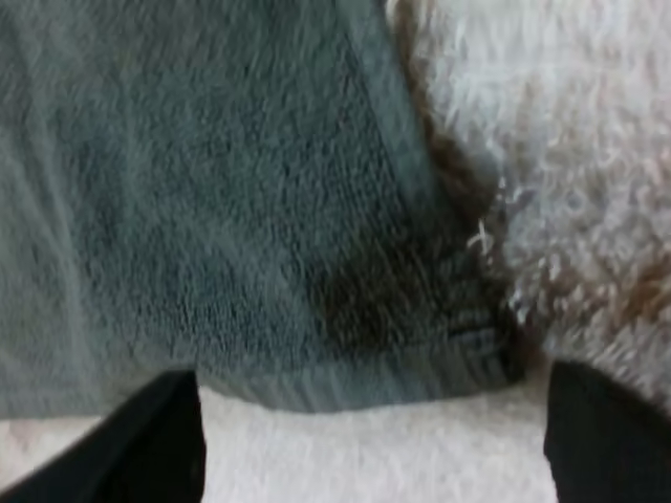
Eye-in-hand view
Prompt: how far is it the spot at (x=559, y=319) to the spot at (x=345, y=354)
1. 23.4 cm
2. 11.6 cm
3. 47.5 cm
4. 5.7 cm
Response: 4.

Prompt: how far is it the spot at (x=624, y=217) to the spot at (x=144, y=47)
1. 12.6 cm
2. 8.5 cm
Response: 1.

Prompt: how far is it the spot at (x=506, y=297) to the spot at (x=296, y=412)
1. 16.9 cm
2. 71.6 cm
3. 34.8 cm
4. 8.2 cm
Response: 4.

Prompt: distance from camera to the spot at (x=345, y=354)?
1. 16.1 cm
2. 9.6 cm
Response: 1.

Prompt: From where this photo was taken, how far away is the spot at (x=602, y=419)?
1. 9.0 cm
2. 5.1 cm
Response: 1.

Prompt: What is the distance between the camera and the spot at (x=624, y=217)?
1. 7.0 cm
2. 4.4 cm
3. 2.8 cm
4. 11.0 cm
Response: 4.

